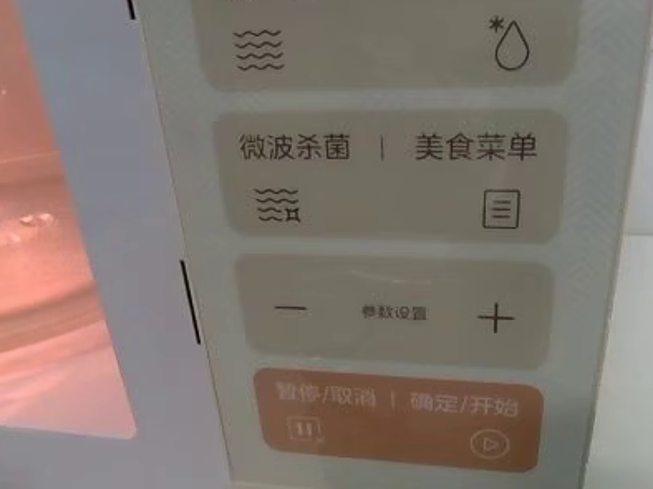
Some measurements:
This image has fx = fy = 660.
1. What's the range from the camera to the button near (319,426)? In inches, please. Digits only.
5.5
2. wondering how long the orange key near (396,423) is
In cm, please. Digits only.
5.9
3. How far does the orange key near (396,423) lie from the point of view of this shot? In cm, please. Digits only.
13.6
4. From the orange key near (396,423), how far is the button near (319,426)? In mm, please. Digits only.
17
